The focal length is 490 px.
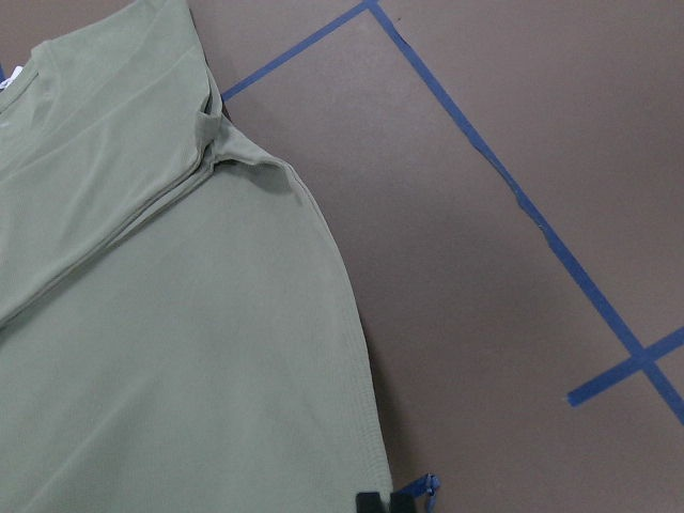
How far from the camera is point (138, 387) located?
426mm

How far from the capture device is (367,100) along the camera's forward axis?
0.46m

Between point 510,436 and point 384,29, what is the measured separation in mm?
374

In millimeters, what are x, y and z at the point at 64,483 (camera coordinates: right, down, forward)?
(-231, 190, 409)

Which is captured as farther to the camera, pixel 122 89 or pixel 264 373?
pixel 122 89

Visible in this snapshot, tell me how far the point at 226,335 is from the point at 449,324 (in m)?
0.19

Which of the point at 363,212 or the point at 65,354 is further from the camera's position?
the point at 65,354

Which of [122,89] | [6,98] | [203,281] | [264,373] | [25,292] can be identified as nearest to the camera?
[264,373]

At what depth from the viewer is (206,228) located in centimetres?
45.6

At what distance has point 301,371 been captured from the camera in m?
0.39

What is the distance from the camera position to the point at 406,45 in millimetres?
461

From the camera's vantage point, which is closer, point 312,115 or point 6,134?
point 312,115

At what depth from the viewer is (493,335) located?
0.37 m

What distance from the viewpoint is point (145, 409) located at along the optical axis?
0.42 m

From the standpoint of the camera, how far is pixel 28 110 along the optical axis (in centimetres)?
55.8

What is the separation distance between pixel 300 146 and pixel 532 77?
21.1cm

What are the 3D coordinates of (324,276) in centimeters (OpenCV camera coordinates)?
(-1.6, 1.8, 41.4)

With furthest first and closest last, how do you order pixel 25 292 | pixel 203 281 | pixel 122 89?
pixel 122 89, pixel 25 292, pixel 203 281

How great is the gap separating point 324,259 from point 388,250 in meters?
0.06

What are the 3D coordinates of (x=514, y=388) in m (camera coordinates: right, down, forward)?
(0.124, 0.097, 0.357)

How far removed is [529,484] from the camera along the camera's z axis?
338 mm

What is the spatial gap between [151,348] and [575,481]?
1.140 ft

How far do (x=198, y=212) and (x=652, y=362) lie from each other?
0.39 metres
